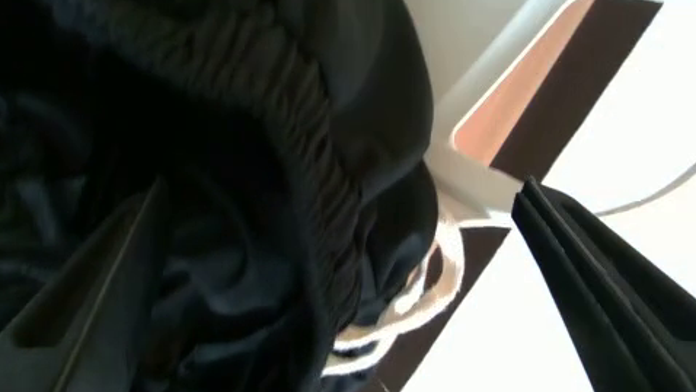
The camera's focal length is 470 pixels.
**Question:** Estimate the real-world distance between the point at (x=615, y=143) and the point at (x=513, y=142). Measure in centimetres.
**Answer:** 14.5 cm

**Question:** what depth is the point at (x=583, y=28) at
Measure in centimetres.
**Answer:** 74.1 cm

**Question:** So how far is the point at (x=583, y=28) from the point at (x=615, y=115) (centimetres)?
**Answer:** 15.8 cm

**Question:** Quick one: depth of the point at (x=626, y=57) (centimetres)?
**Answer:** 68.0 cm

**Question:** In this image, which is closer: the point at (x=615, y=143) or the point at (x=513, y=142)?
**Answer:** The point at (x=615, y=143)

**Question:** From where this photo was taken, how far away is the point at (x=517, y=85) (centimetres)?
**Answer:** 75.2 cm

